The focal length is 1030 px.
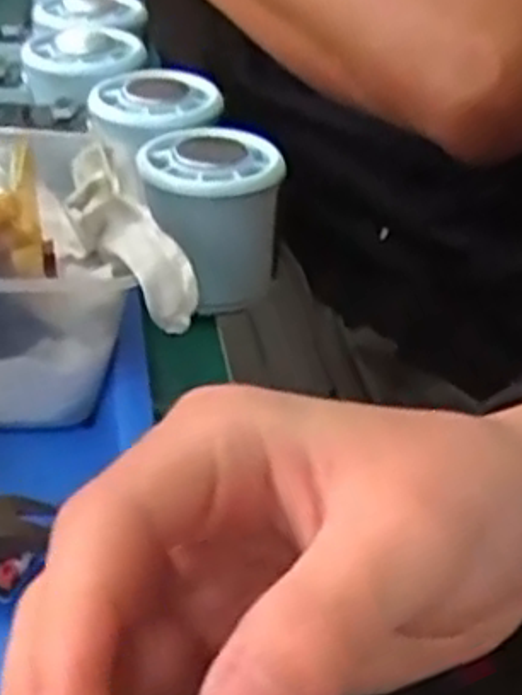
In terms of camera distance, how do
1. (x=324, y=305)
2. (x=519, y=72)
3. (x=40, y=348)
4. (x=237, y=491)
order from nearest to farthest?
1. (x=237, y=491)
2. (x=40, y=348)
3. (x=519, y=72)
4. (x=324, y=305)

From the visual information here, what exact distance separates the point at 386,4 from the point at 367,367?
0.835 feet

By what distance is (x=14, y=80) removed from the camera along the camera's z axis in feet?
1.565

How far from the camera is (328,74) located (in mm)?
494

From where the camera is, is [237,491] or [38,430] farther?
[38,430]

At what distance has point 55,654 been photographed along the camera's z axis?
16.6cm

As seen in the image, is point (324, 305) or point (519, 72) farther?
point (324, 305)

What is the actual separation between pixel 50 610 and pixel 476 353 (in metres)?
0.544

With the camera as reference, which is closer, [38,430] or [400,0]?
[38,430]

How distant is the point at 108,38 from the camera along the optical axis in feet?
1.597

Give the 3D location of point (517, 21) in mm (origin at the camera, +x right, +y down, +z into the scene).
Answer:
(114, -145, 455)

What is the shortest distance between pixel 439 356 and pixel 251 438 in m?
0.484

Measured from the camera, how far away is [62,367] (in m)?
0.323

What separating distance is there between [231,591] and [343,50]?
1.082 feet

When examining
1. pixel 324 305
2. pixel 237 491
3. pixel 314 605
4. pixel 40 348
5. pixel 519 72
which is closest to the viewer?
pixel 314 605

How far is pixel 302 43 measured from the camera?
50.1 cm

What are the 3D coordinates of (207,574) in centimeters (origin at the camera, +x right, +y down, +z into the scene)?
(-1.1, 4.8, 22.0)

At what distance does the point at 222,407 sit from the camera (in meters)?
0.218

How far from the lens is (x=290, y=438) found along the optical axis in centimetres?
20.9

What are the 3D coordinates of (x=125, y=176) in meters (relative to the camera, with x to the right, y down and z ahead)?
(-0.049, -0.062, 0.368)

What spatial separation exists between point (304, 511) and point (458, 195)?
47.9 cm

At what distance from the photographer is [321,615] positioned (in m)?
0.179

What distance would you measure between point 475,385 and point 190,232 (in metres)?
0.364
